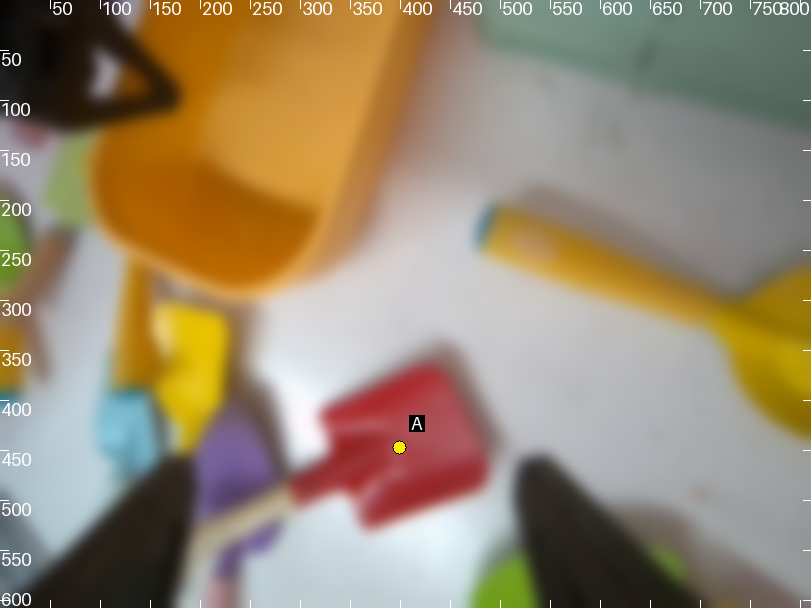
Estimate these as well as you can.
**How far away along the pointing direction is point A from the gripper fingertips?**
Roughly 0.095m.

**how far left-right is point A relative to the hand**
Right by 0.018m.

